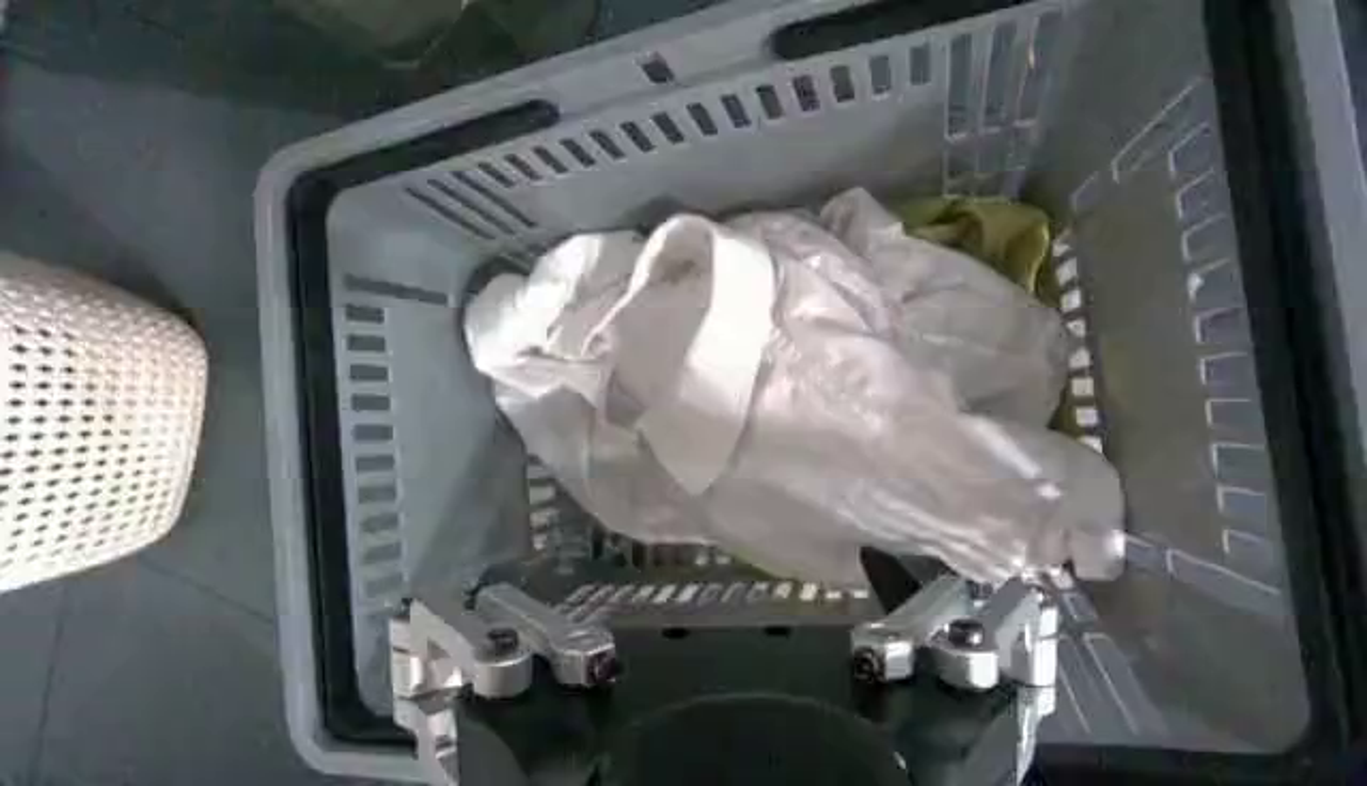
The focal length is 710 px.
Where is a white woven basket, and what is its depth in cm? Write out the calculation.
Pixel: (101, 359)
Edge pixels: (103, 285), (103, 562)
Apparent span = 562 - 285 = 277 px
Physical span ≈ 22.8 cm
Distance = focal length · physical span / apparent span = 710 · 22.8 / 277 = 58.4 cm
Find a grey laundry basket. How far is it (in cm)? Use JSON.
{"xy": [1079, 105], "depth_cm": 28.3}
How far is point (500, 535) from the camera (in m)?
0.411
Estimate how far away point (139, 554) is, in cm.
67.6
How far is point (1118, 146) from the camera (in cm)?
27.6
